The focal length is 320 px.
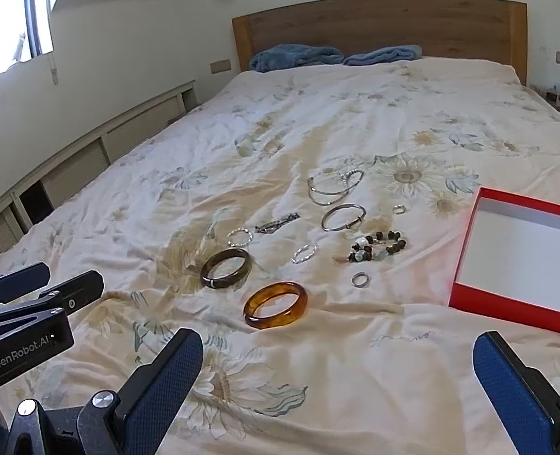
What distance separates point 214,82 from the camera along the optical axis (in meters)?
2.212

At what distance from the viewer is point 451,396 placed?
21.2 centimetres

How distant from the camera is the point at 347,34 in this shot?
1643 millimetres

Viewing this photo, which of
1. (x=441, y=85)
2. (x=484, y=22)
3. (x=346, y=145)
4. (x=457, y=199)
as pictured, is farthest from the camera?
(x=484, y=22)

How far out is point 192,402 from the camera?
256 mm

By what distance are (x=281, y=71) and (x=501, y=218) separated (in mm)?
1446

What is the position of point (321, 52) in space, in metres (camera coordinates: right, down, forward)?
(0.192, -0.963, 1.561)

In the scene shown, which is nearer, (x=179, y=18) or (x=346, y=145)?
(x=346, y=145)

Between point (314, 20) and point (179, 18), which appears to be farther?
point (179, 18)

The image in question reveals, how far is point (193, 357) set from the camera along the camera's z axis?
3.91 inches

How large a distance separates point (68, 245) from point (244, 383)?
580 millimetres

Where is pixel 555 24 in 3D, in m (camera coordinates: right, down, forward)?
(1.589, -1.316, 1.085)

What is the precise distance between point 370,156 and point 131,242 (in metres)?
0.486

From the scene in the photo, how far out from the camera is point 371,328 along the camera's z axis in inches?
11.86

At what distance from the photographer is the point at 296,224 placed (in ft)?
1.601

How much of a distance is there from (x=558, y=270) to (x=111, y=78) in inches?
82.11

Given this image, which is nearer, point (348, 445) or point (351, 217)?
point (348, 445)

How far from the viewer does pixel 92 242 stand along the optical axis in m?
0.575

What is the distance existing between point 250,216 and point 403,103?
710mm

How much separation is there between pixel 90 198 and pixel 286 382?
2.764 feet

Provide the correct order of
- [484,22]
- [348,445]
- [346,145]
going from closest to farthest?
[348,445] < [346,145] < [484,22]

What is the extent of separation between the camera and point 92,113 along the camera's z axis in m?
1.481

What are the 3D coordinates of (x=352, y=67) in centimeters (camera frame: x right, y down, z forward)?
(32.4, -78.6, 139.5)
